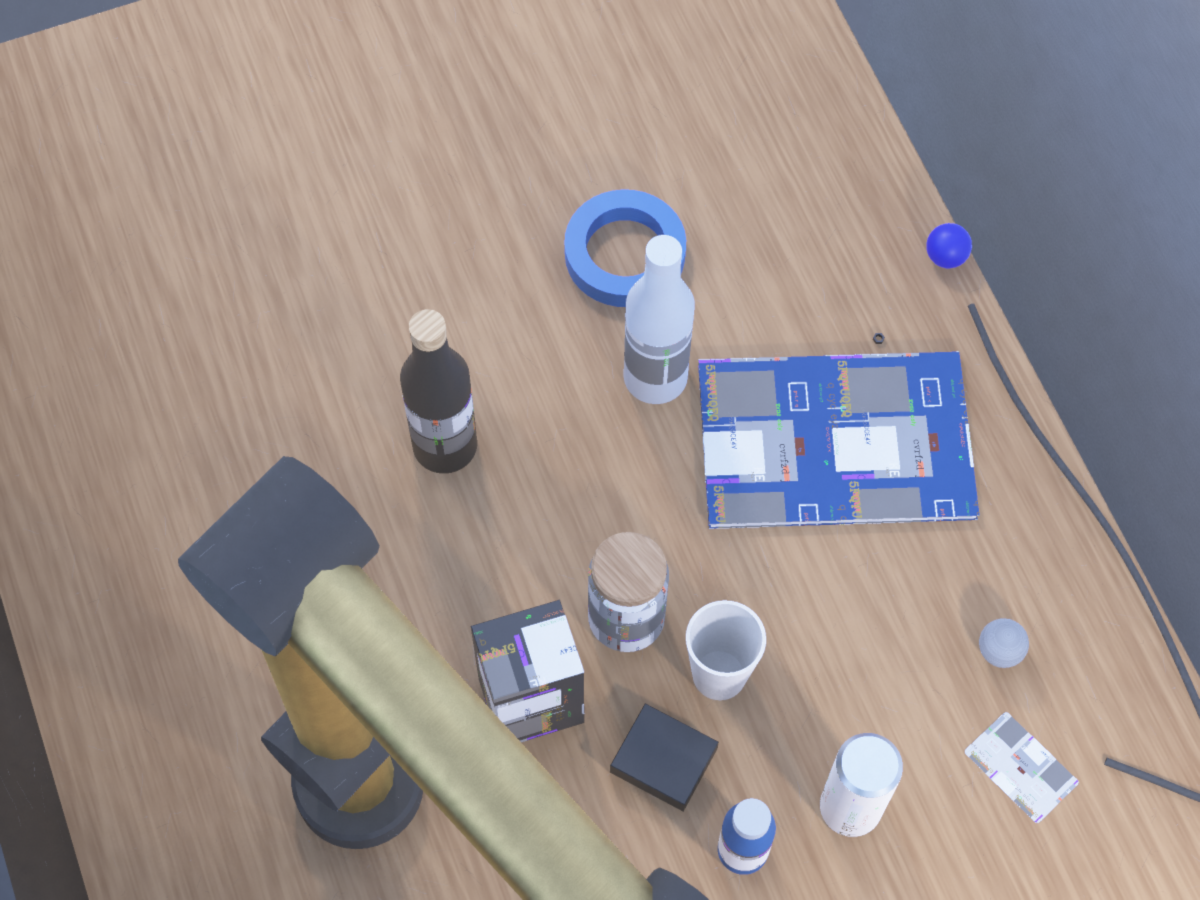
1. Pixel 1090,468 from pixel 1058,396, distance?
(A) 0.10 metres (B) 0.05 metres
(A) 0.10 metres
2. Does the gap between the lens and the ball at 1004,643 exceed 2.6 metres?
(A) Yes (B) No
(B) No
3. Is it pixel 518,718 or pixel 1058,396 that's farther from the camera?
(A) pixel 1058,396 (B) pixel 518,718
(A) pixel 1058,396
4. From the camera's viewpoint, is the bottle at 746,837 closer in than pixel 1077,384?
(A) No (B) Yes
(B) Yes
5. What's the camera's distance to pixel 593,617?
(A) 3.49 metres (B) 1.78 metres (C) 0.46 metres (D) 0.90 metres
(B) 1.78 metres
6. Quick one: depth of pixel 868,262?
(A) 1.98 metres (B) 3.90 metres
(A) 1.98 metres
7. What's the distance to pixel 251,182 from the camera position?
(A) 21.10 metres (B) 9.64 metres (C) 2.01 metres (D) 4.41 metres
(C) 2.01 metres
